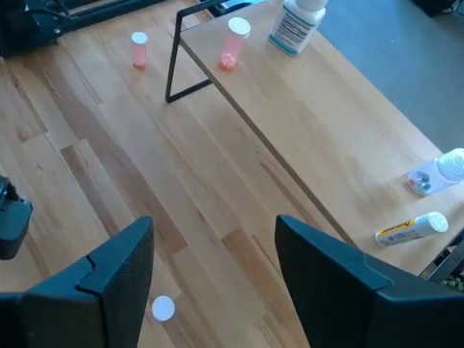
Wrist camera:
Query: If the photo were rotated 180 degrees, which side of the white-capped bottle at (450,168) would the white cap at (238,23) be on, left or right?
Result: Right
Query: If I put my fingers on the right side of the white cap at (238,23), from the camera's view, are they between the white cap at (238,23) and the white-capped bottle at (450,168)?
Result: Yes
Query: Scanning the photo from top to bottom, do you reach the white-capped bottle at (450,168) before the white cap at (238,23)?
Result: No
